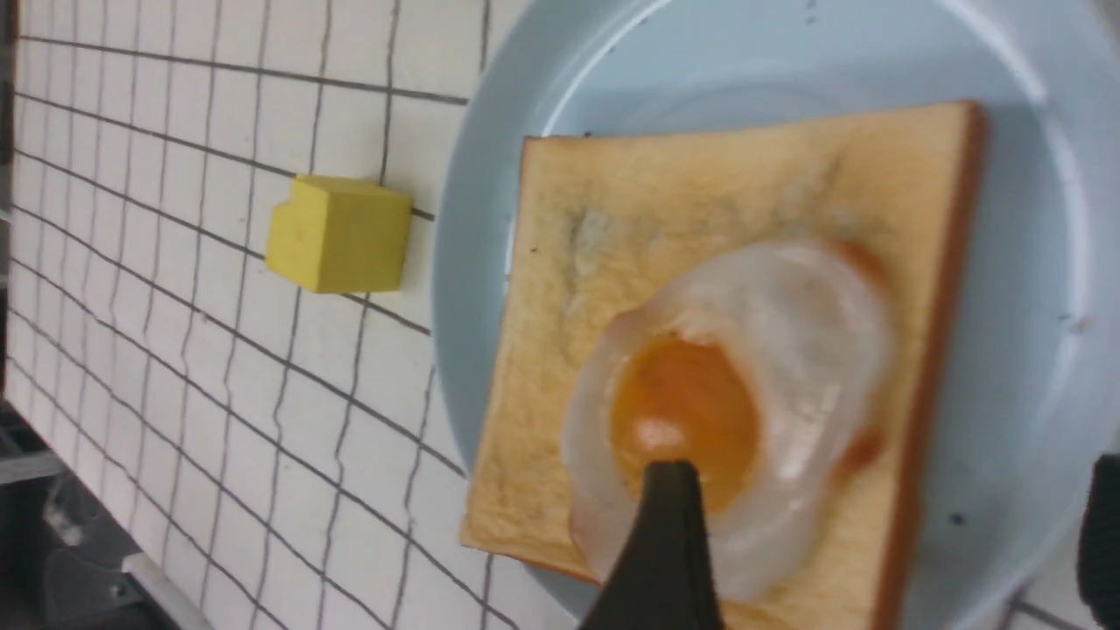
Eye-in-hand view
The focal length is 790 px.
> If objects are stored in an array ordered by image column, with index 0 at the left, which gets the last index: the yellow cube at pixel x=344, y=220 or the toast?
the toast
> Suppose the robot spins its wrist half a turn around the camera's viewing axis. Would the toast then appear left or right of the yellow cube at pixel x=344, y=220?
left
